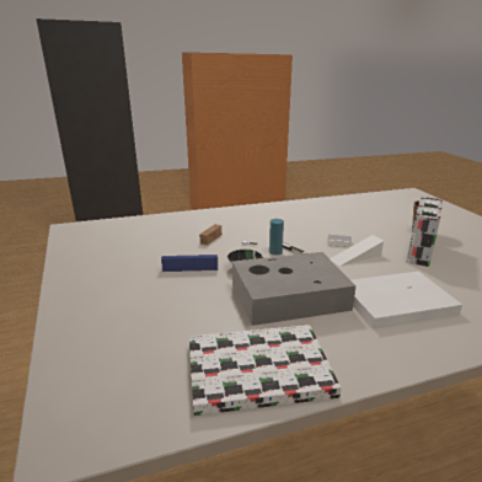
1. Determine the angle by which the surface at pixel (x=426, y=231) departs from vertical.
0°
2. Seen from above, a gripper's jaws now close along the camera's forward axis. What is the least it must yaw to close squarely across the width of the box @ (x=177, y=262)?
4°
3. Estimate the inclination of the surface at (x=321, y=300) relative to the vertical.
0°
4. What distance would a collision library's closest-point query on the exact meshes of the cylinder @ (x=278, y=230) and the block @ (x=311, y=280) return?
125 mm
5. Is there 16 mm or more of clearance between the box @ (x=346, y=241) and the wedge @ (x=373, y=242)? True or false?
true
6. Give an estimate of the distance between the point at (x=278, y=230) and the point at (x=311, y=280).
253 mm
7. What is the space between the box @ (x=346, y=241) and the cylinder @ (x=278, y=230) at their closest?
135 mm
